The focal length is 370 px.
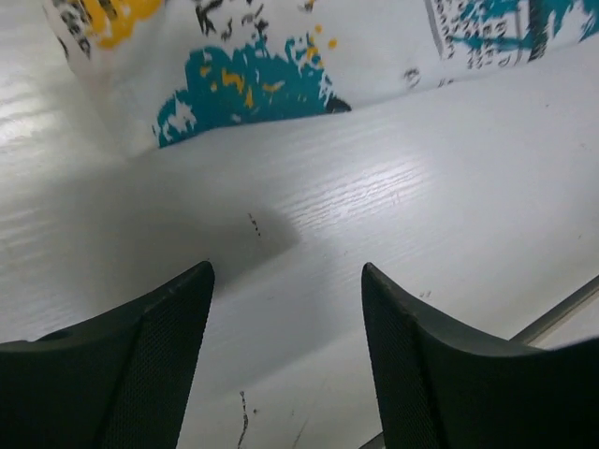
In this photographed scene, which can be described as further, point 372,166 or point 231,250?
point 372,166

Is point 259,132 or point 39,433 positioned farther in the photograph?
point 259,132

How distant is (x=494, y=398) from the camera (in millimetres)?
53

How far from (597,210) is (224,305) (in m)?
0.296

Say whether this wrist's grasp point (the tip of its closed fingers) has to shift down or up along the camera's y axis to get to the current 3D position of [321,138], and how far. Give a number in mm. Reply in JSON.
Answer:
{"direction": "up", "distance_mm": 55}

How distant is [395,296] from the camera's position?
0.107 m

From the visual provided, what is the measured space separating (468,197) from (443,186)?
0.023 m

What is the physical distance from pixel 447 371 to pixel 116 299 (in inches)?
4.70

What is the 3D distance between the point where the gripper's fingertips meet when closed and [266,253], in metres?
0.015

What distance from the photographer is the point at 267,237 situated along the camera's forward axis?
159 mm

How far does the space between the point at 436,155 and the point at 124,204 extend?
0.150 metres

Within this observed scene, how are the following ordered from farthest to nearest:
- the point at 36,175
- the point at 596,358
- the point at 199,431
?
1. the point at 199,431
2. the point at 36,175
3. the point at 596,358

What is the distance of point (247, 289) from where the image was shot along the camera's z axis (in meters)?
0.161

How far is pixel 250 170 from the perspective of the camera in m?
0.147

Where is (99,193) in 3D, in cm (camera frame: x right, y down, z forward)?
(-6.8, -1.2, 12.5)

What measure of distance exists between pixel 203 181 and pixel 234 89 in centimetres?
3.8

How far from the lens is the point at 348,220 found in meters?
0.176

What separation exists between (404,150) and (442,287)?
0.300 ft

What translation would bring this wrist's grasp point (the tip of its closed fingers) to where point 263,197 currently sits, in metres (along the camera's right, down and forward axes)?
(-0.009, -0.029, 0.004)

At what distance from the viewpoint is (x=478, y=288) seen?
238mm

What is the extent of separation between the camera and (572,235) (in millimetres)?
275

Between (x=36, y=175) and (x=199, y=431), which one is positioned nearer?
(x=36, y=175)

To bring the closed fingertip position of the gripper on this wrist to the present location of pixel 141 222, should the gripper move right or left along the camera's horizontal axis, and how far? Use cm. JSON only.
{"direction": "left", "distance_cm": 5.2}

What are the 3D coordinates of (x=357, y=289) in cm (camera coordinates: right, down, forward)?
(3.0, 3.2, 19.1)

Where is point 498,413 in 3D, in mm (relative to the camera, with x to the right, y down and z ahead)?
(29, 27, 53)

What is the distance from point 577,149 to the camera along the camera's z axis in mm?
248

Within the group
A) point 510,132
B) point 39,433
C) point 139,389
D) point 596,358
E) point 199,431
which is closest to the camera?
point 596,358
